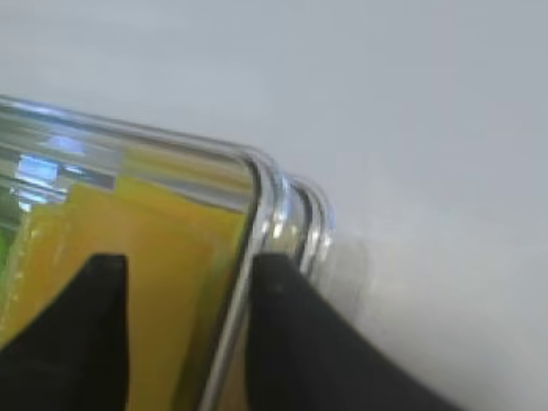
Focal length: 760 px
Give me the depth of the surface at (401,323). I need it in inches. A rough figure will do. Approximately 7 in.
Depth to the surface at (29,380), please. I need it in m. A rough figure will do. 0.08 m, roughly.
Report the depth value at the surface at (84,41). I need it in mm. Its depth is about 251 mm.
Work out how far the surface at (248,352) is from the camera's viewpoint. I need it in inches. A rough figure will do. Somewhere near 5 in.
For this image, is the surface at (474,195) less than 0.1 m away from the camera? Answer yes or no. no
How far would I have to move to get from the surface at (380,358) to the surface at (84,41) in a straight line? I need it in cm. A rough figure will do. ~19 cm
